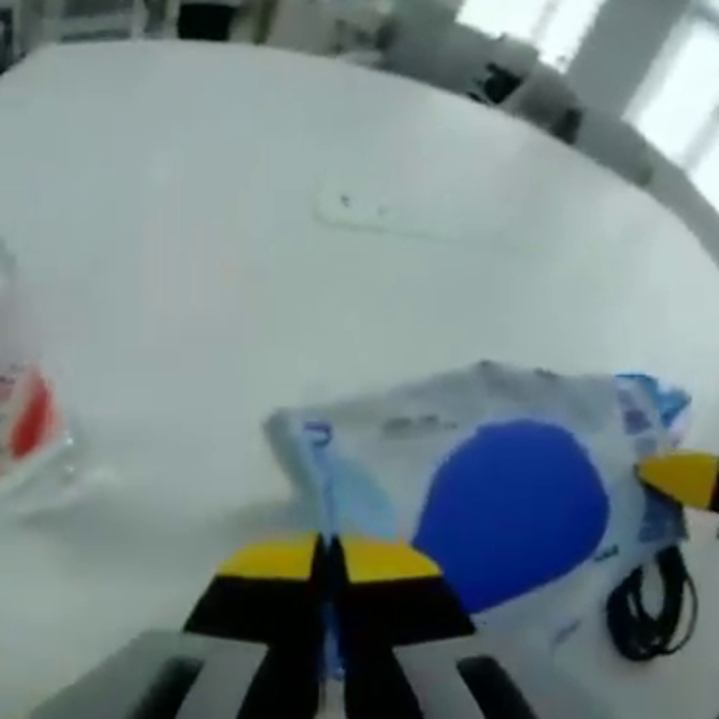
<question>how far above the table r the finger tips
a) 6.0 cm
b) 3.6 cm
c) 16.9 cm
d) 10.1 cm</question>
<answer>a) 6.0 cm</answer>
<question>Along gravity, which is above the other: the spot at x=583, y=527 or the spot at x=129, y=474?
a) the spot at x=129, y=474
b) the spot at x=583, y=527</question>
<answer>b) the spot at x=583, y=527</answer>
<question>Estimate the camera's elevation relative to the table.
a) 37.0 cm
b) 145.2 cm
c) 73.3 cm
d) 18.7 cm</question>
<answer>d) 18.7 cm</answer>
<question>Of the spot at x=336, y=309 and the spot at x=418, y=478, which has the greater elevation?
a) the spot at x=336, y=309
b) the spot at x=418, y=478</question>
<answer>b) the spot at x=418, y=478</answer>
